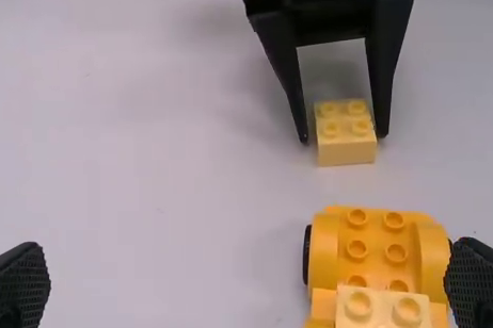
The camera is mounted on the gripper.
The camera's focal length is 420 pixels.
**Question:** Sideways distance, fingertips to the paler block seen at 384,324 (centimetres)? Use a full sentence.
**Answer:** In the left-right direction, the paler block seen at 384,324 is displaced from the claw by 5 centimetres right.

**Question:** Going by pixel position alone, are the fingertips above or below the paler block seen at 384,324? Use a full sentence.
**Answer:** The fingertips appear above the paler block seen at 384,324 in the shot.

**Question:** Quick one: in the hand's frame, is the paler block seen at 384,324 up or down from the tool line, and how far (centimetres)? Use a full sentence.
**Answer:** The gripper's vertical error to the paler block seen at 384,324, expressed in its own frame, is 5 centimetres down.

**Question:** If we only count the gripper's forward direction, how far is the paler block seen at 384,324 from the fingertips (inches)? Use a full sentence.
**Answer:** Counting only the direction the gripper points, the paler block seen at 384,324 is ahead of the jaw tips by 1 inch.

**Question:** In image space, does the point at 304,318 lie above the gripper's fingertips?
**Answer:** No.

